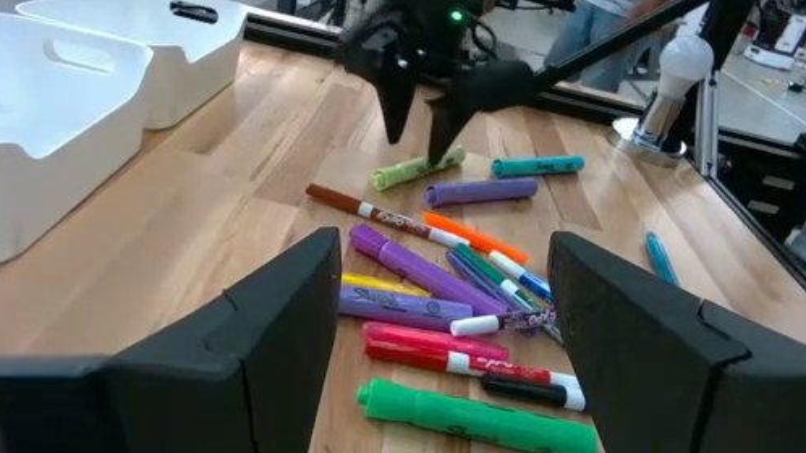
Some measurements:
With respect to the fingers, the green marker @ 496,427 is located on the right.
Taken left-right from the claw, the purple marker @ 374,245 is located 34 millimeters left.
The distance separating the red marker @ 445,361 from the fingertips is 200 millimeters.
Only counting the approach direction, the green marker @ 496,427 is forward of the fingertip plane by 99 millimeters.
The TCP, moving up or down in the tool frame to center on the green marker @ 496,427, needs to go 151 millimeters down.
In the pointing direction, the distance still to close between the jaws and the purple marker @ 374,245 is 230 millimeters.
